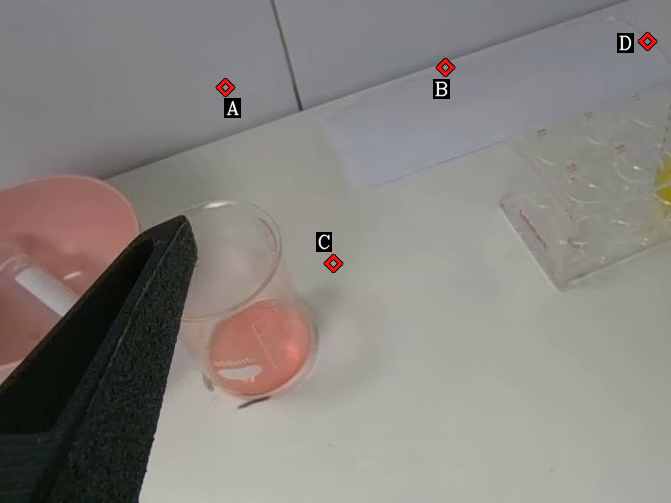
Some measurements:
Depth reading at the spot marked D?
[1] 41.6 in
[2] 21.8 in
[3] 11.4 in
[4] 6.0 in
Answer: [2]
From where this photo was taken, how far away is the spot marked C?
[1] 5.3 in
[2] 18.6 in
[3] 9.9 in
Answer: [2]
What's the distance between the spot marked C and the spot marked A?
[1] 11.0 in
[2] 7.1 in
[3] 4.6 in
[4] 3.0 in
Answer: [2]
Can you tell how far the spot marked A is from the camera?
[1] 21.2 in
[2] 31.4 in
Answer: [1]
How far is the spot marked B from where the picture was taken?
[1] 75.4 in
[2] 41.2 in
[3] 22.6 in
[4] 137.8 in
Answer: [3]
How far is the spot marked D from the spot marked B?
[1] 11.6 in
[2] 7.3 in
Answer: [2]
